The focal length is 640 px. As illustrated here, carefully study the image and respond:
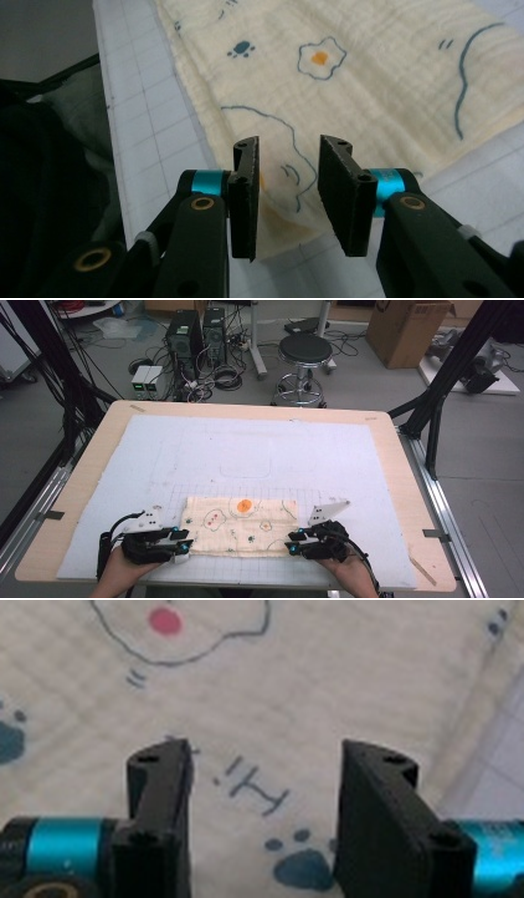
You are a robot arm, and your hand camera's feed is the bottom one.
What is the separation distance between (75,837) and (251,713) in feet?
0.244

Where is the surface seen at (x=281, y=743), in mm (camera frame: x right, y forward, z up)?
(4, 139, 1)

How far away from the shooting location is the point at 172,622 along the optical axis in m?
0.156

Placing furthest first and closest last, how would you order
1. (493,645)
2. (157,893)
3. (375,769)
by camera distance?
1. (493,645)
2. (375,769)
3. (157,893)

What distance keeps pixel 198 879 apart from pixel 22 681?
0.062m

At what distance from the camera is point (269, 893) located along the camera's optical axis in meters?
0.101

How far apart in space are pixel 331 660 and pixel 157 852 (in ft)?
0.335

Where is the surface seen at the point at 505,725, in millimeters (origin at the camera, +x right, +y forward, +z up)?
(61, 169, 6)

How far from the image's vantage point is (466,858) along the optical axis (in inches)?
2.86

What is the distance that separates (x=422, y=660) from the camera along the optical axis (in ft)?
0.561

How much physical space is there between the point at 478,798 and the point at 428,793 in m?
0.013

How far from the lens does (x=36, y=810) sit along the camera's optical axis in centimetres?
11.9

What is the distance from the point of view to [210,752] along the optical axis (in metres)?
0.135

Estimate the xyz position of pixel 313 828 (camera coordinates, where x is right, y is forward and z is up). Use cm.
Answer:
(0.9, 11.6, -1.4)

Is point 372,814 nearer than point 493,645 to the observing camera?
Yes

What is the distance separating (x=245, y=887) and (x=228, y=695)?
0.192ft

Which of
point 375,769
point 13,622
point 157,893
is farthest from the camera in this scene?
point 13,622

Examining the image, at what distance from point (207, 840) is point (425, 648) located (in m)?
0.091

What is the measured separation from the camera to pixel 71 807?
11.7cm

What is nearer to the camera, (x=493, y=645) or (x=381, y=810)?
(x=381, y=810)

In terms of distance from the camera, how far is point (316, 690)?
0.156 m

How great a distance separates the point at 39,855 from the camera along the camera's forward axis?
0.077m
